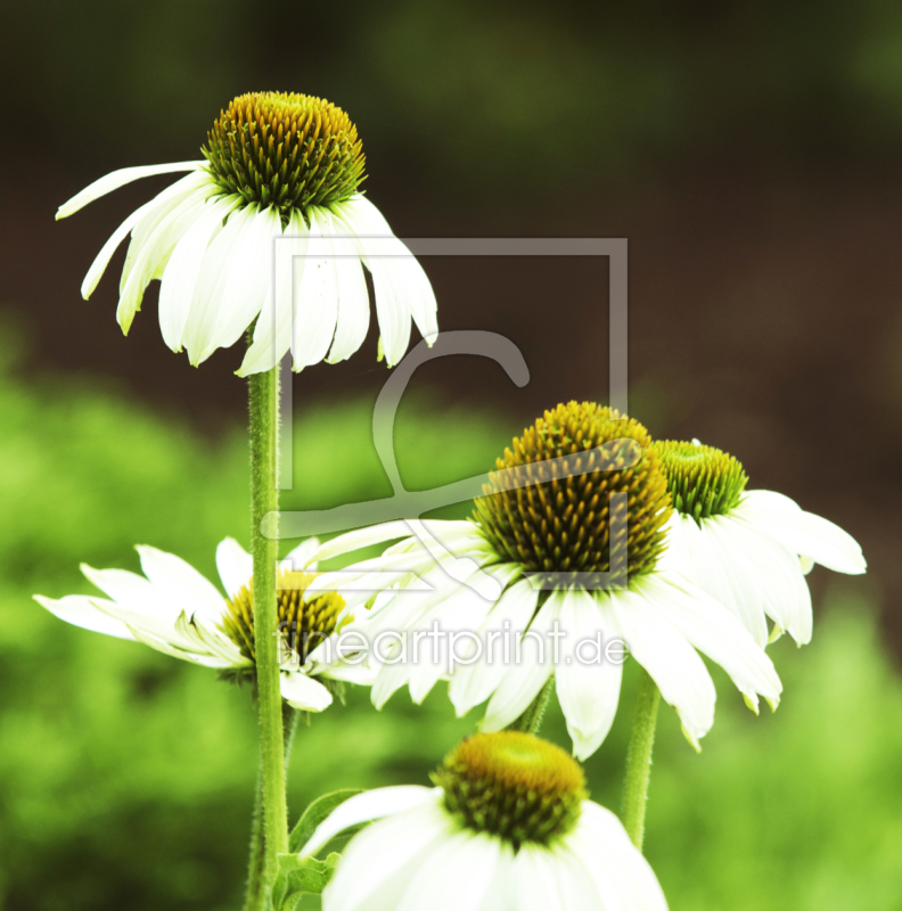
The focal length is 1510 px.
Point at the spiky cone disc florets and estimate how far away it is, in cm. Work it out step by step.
Position in the image: (582, 500)
Edge pixels: (475, 511), (664, 482)
Span in pixels = sqrt((664 - 475)^2 + (511 - 482)^2) = 191 px
Physical span: about 3.8 cm
Depth = focal length * physical span / span in pixels = 1510 * 3.8 / 191 = 30.0 cm
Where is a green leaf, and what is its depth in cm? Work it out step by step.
Position in the image: (317, 817)
Edge pixels: (288, 845), (359, 788)
Span in pixels = sqrt((359 - 288)^2 + (845 - 788)^2) = 91 px
Physical span: about 1.7 cm
Depth = focal length * physical span / span in pixels = 1510 * 1.7 / 91 = 28.2 cm
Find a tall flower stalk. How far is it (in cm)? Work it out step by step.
Position in the image: (265, 609)
Edge pixels: (262, 374), (272, 872)
Span in pixels = sqrt((272 - 262)^2 + (872 - 374)^2) = 498 px
Physical span: about 9.3 cm
Depth = focal length * physical span / span in pixels = 1510 * 9.3 / 498 = 28.2 cm
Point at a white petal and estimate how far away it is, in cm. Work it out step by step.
Position in the image: (587, 678)
Edge pixels: (584, 591), (589, 755)
Span in pixels = sqrt((589 - 584)^2 + (755 - 591)^2) = 164 px
Physical span: about 2.8 cm
Depth = focal length * physical span / span in pixels = 1510 * 2.8 / 164 = 25.8 cm
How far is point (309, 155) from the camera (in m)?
0.320
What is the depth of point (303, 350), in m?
0.286
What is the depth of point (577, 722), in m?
0.258
